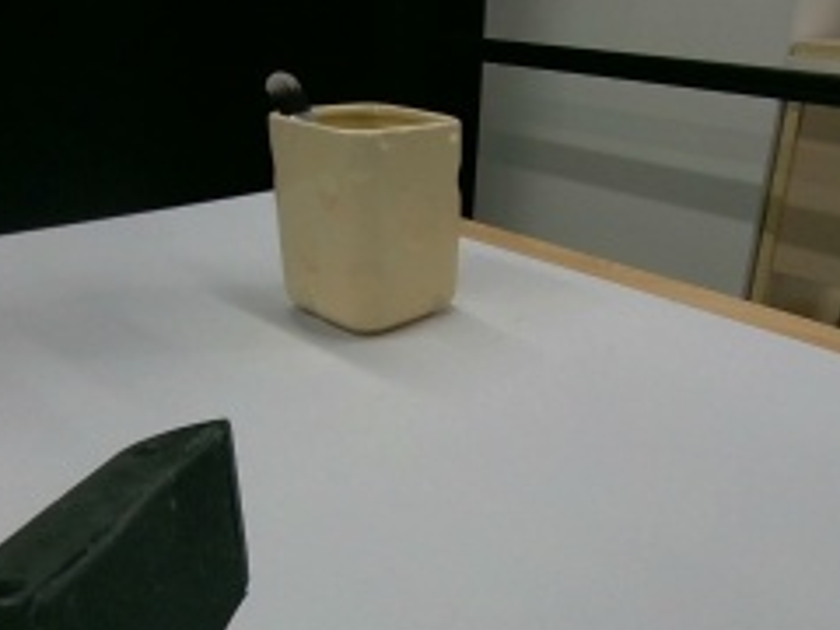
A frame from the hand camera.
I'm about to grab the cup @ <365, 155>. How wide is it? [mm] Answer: 98 millimeters
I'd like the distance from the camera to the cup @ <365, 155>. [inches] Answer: 14.5 inches
